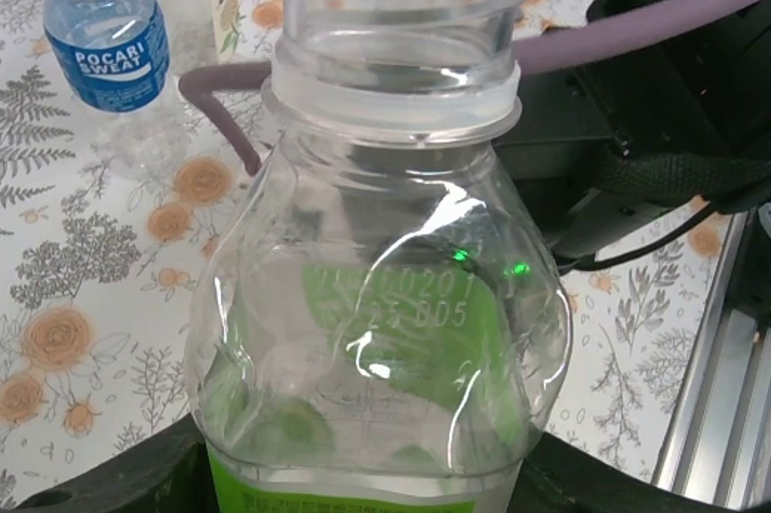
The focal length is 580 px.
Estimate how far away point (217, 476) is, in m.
0.091
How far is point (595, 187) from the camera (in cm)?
17.3
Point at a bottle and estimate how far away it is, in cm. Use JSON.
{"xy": [104, 25], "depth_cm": 30.6}
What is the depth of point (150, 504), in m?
0.074
